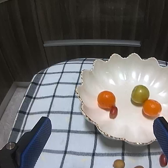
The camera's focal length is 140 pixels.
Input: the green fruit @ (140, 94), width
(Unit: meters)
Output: 0.046
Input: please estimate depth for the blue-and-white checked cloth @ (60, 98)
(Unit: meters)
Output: 0.359
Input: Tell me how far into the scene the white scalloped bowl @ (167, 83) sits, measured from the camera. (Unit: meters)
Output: 0.358
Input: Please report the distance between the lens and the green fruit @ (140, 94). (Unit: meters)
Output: 0.318
